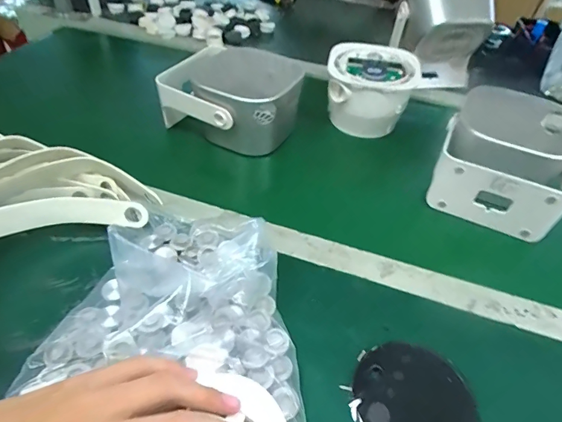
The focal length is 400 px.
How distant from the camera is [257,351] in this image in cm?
34.9

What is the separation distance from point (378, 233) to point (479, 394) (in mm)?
430

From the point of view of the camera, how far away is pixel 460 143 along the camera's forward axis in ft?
1.804

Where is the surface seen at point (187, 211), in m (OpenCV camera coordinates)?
(-0.114, 0.001, 0.485)

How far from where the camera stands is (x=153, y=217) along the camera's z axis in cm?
46.1

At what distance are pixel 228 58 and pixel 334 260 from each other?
36.3 cm

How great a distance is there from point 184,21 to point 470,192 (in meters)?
0.739

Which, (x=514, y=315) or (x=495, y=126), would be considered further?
(x=495, y=126)

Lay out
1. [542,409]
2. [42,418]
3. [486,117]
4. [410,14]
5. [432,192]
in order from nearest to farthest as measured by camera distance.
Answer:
1. [42,418]
2. [542,409]
3. [432,192]
4. [486,117]
5. [410,14]

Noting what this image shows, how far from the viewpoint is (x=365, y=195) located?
734 millimetres

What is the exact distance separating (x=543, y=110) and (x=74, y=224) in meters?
0.627

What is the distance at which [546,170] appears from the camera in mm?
506

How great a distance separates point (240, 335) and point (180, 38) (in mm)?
748

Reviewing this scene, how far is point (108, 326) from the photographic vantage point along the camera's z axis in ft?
1.229

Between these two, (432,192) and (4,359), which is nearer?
(4,359)

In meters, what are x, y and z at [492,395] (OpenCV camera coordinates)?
(0.185, 0.162, 0.349)

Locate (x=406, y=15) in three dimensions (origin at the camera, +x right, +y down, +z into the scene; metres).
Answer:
(0.215, -0.335, 0.685)

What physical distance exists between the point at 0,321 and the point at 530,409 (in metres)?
0.492

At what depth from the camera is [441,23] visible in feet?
2.046

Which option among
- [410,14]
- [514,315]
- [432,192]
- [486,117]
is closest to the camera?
[514,315]

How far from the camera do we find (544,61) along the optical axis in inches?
29.72

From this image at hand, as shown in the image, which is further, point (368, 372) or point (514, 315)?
point (514, 315)

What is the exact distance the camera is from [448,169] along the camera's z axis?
484 millimetres
